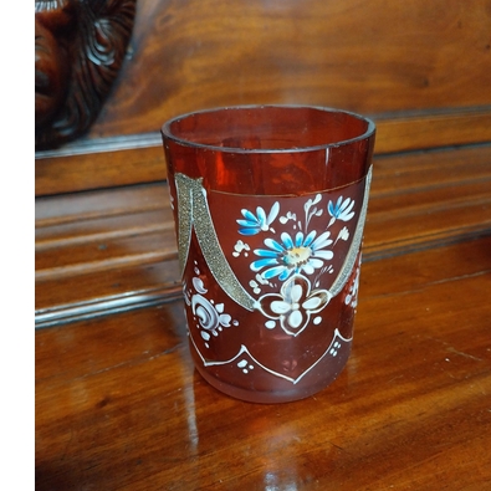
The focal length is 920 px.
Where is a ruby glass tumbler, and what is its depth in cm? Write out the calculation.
Position in the image: (269, 243)
Edges: (269, 106), (271, 402)
Size in pixels = sqrt((271 - 269)^2 + (402 - 106)^2) = 296 px
True size: about 9.6 cm
Depth = focal length * true size / size in pixels = 920 * 9.6 / 296 = 29.8 cm
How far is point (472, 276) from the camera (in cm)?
40.6
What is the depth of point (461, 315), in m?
0.37
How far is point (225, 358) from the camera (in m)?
0.31
